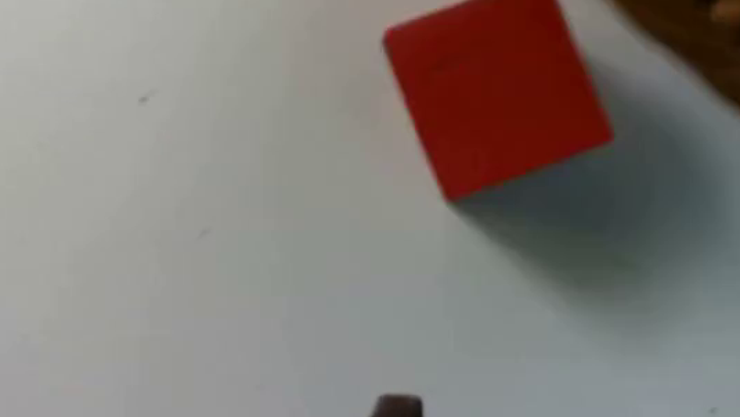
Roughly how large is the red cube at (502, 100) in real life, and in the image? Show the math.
True size ~ 4.8 cm
Opposite edges: (466, 2), (529, 170)
Size in pixels = sqrt((529 - 466)**2 + (170 - 2)**2) = 179 px
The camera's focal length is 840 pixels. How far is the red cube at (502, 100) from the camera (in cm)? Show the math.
Distance = focal length * true size / size in pixels = 840 * 4.8 / 179 = 22.5 cm
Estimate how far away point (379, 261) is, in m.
0.273
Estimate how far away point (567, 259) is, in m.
0.273
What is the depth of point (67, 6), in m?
0.273
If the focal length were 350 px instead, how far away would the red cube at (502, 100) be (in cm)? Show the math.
Distance = focal length * true size / size in pixels = 350 * 4.8 / 179 = 9.4 cm
